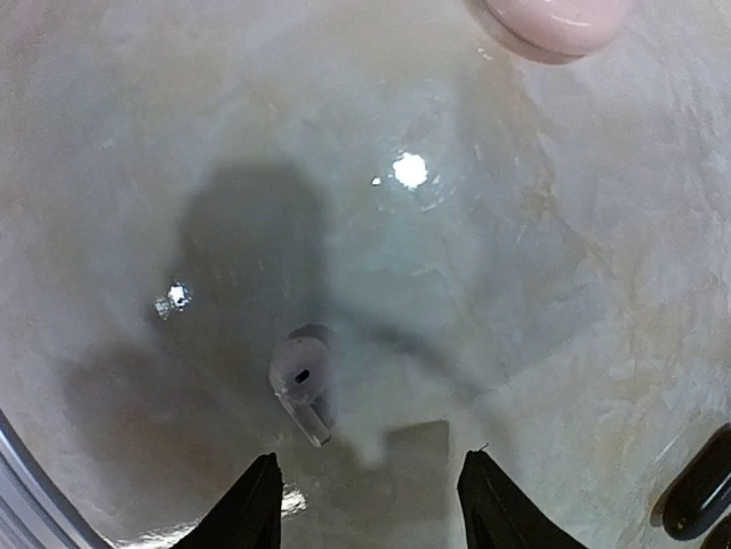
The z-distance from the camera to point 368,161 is 10cm.
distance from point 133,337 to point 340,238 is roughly 7cm
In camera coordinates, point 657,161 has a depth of 10cm.
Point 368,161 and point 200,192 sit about 4cm from each other.
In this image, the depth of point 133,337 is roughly 10cm.
